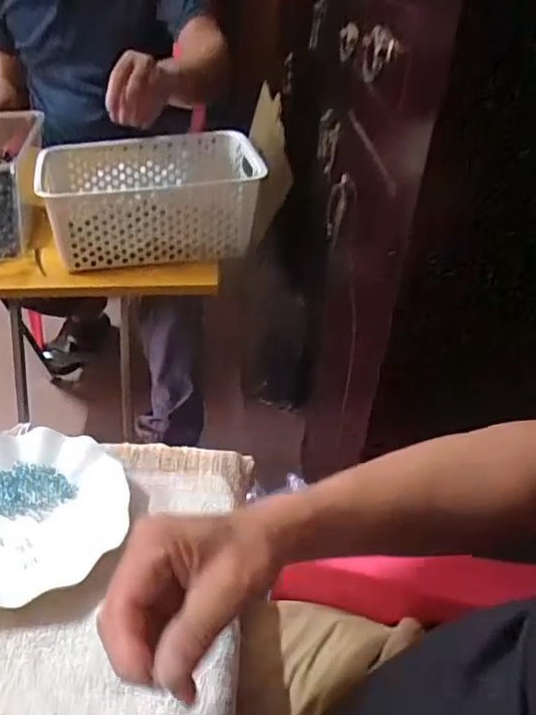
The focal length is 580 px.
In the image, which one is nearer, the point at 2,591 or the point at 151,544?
the point at 151,544

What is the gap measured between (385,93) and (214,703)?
60.6 centimetres

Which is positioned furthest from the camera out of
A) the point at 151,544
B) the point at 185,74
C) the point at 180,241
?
the point at 185,74

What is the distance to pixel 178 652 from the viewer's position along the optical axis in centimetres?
26.7

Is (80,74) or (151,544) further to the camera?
(80,74)

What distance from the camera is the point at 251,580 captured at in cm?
29.1

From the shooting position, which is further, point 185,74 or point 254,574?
point 185,74

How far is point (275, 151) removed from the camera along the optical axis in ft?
5.743

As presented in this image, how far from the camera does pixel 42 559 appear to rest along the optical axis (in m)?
0.413

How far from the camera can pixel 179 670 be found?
0.866 feet

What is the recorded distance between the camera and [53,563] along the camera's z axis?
406 mm

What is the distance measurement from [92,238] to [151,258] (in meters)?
0.094

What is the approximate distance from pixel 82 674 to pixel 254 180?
0.664 metres

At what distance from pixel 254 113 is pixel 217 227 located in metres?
0.815

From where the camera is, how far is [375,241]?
2.843ft

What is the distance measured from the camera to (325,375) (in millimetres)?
987

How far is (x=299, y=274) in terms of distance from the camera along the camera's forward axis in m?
0.922

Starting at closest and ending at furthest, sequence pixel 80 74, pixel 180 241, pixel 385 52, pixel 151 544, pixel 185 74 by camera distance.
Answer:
pixel 151 544 → pixel 385 52 → pixel 180 241 → pixel 185 74 → pixel 80 74

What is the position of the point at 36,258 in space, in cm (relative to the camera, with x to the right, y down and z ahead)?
(-34.3, -14.0, 84.5)

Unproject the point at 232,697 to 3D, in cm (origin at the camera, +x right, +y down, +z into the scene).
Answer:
(-2.2, 22.3, 34.9)

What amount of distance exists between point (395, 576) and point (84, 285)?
59.6 centimetres

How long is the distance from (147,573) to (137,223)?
2.031 ft

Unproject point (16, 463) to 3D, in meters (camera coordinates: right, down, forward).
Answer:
(-0.229, 0.096, 0.489)
